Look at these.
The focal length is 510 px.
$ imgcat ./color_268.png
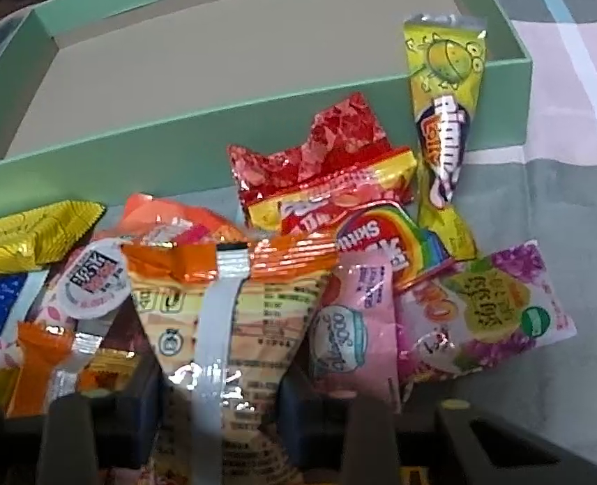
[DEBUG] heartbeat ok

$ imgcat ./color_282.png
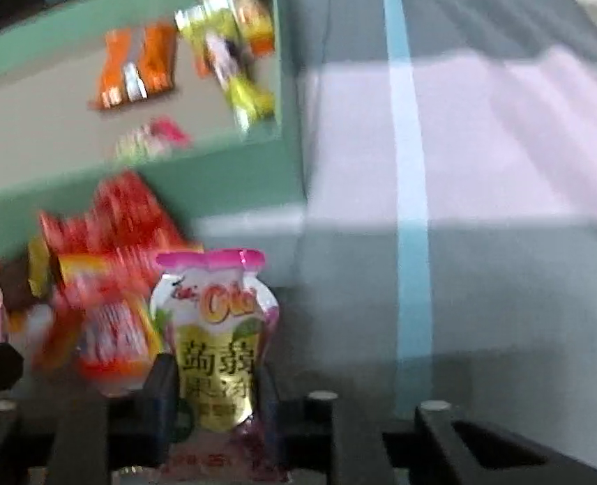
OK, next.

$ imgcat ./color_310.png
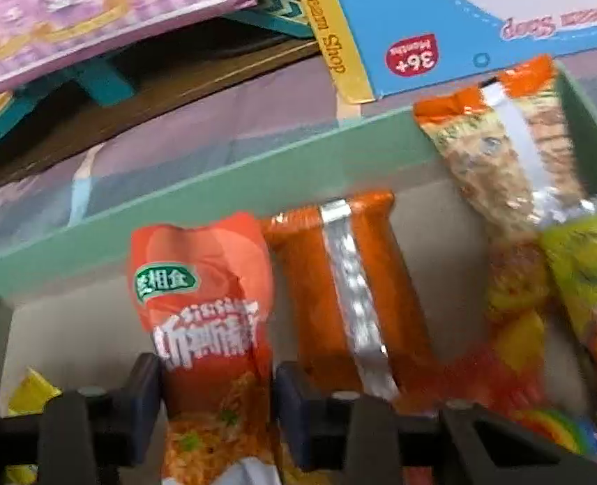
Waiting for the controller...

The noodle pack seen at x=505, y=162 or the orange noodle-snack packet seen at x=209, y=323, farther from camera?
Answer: the noodle pack
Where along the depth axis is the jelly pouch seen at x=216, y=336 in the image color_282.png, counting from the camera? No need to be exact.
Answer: roughly 13 cm
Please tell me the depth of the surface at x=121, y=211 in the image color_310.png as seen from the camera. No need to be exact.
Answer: roughly 26 cm
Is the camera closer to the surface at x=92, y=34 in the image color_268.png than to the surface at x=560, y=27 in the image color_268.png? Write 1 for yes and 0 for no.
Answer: 0
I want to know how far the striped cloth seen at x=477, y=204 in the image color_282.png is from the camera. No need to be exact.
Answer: roughly 25 cm
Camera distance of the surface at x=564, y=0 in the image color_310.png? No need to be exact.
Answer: roughly 25 cm
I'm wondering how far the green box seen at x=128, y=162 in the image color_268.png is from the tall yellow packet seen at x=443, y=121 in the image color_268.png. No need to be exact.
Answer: roughly 17 cm
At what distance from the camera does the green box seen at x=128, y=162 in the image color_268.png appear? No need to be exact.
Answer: roughly 27 cm
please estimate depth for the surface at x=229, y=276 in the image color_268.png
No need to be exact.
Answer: roughly 14 cm
